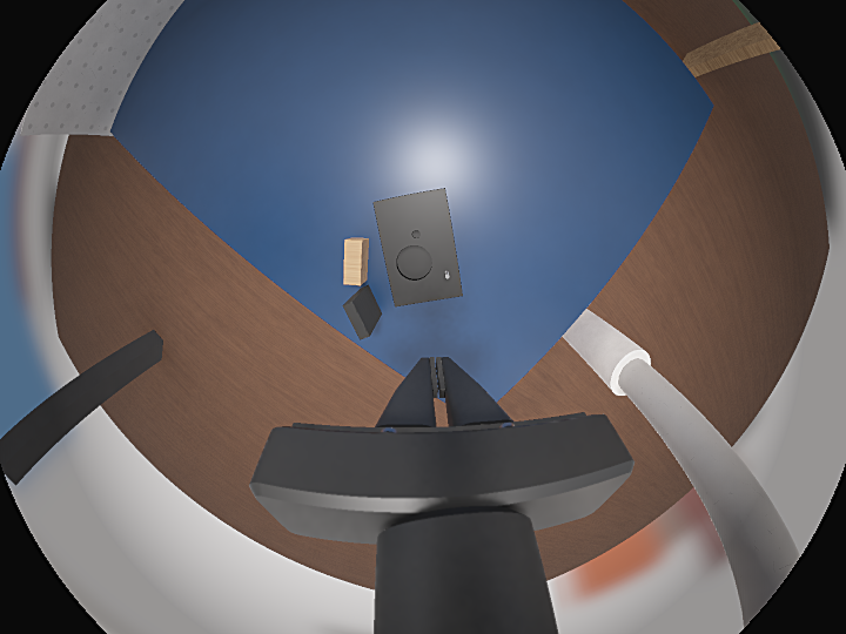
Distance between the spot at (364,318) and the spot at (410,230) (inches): 4.6
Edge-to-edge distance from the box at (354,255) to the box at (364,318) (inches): 0.3
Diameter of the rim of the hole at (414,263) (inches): 1.7
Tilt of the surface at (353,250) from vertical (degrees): 90
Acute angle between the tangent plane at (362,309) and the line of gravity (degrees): 1
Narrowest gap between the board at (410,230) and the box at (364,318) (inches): 0.9
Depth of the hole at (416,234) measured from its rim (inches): 0.3
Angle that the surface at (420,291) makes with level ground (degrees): 0
